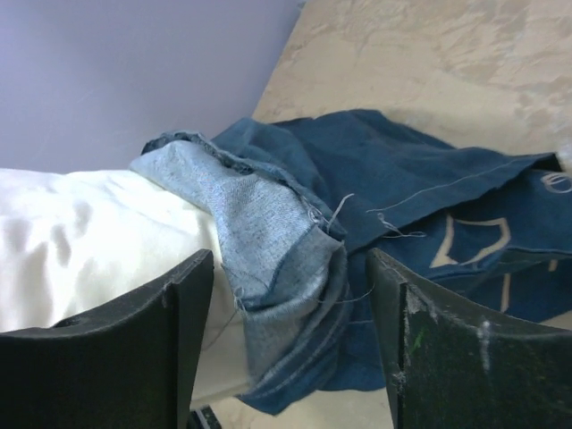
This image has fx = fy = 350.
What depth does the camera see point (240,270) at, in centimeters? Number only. 13.7
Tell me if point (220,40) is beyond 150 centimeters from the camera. No
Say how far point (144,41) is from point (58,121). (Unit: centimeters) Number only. 19.3
